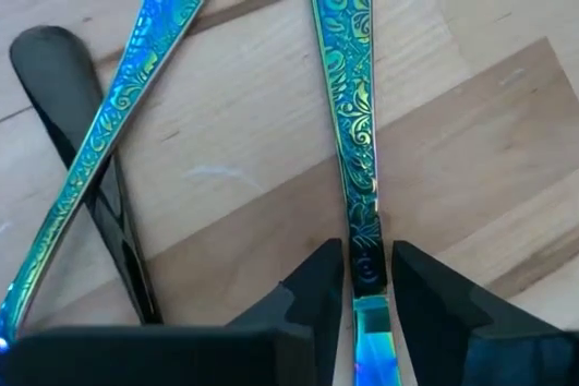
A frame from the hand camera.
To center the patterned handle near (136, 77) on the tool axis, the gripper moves 67 mm left and 52 mm up.
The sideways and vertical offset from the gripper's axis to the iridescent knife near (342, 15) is 9 mm left and 69 mm up.
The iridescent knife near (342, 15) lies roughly 72 mm from the fingertips.
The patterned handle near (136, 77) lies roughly 85 mm from the fingertips.
